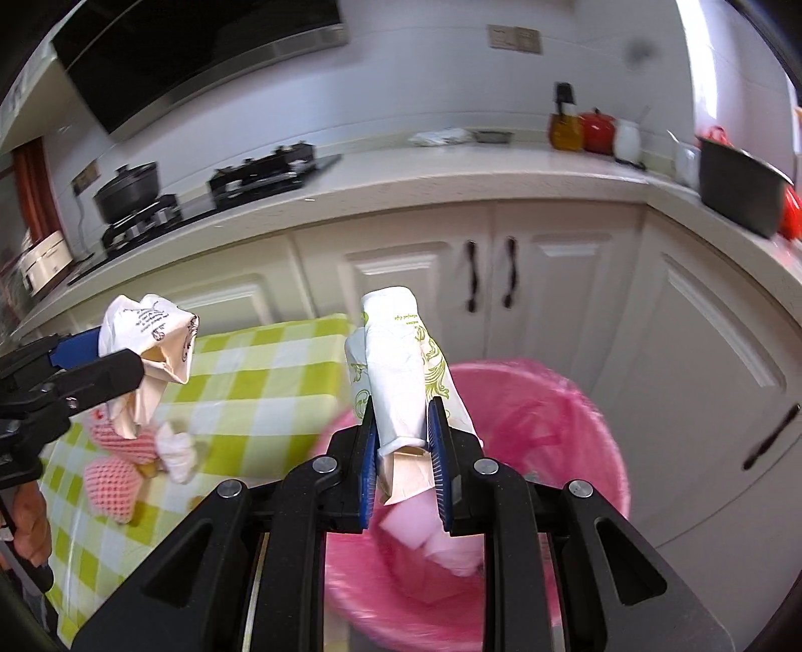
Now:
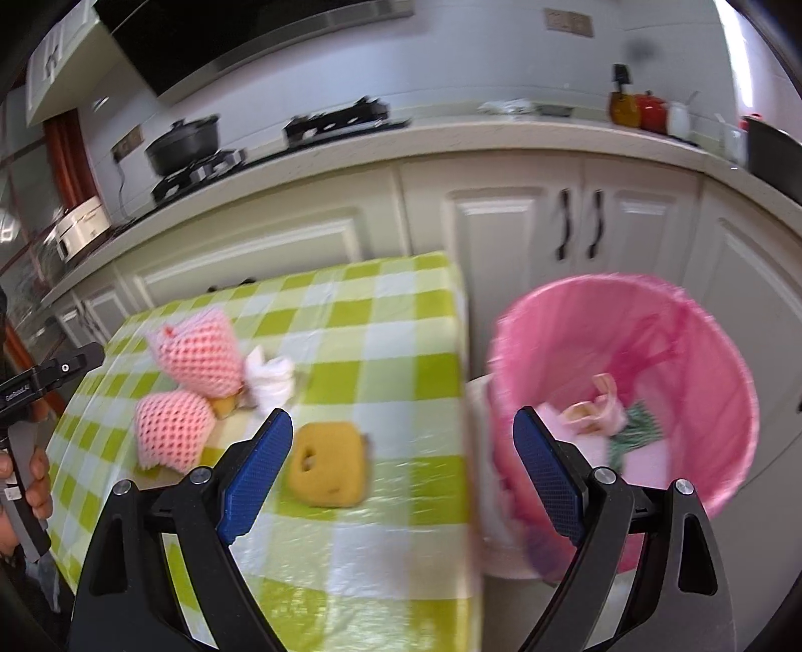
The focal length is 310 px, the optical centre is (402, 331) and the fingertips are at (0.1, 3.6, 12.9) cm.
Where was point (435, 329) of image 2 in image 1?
[314, 407]
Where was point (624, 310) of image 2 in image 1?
[498, 395]
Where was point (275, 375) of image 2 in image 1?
[178, 451]
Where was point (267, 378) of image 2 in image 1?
[172, 454]
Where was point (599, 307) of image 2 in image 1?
[467, 391]
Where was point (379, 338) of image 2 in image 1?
[266, 414]
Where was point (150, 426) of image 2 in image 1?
[93, 486]
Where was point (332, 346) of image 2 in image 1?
[229, 419]
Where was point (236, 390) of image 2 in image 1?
[152, 460]
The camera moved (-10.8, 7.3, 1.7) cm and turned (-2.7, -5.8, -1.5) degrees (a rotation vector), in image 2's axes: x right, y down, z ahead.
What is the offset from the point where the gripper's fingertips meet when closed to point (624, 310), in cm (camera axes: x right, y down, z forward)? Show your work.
Same point in image 1: (498, 395)
Lens distortion: too large to triangulate
Depth ≈ 25.5 cm
Right of the camera ≈ 22.5 cm
Down from the camera ≈ -2.2 cm
Offset = (right, down, depth) - fingertips = (22.5, -2.2, 25.5) - (0.1, 3.6, 12.9) = (22.4, -5.8, 12.6) cm
Between the fingers? no
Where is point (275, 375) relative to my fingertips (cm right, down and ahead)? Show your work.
Same point in image 1: (178, 451)
Lens distortion: too large to triangulate
Depth ≈ 26.9 cm
Right of the camera ≈ -11.8 cm
Down from the camera ≈ 4.1 cm
Offset = (right, down, depth) - fingertips = (-11.8, 4.1, 26.9) - (0.1, 3.6, 12.9) = (-11.9, 0.5, 14.0) cm
Between the fingers? no
